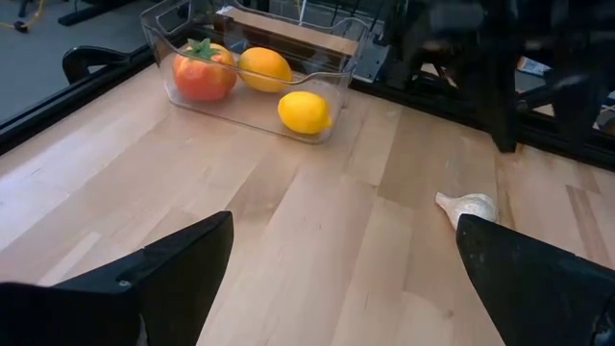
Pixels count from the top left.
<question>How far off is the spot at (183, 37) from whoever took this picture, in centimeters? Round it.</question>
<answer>Maybe 43 centimeters.</answer>
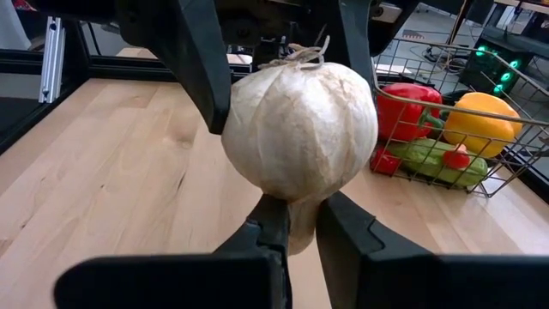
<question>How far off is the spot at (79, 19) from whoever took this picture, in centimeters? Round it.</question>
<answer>Maybe 13 centimeters.</answer>
